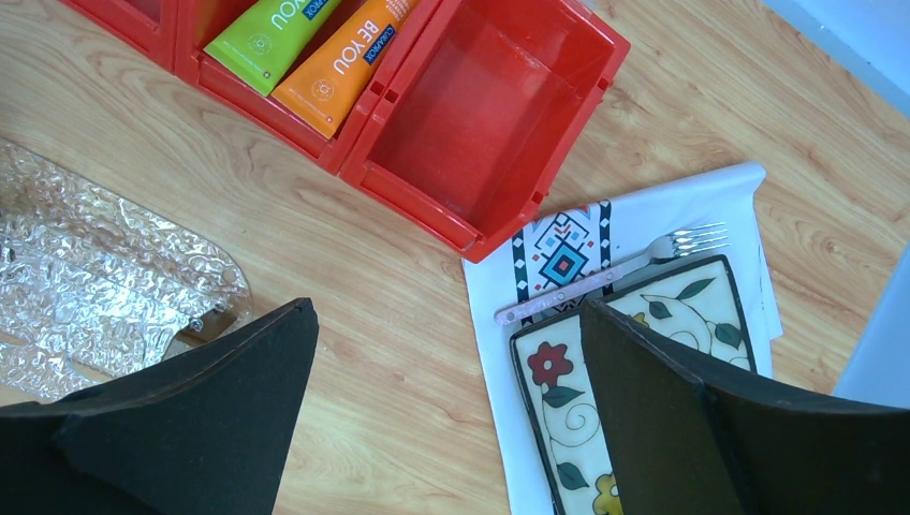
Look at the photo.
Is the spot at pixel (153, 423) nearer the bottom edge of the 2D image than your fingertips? yes
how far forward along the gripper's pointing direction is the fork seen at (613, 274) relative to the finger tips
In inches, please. 6
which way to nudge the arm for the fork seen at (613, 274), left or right right
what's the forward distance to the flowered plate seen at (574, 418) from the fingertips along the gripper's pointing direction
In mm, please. 62
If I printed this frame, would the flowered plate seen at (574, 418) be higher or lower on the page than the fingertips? lower
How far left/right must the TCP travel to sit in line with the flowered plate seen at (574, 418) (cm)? right: 11
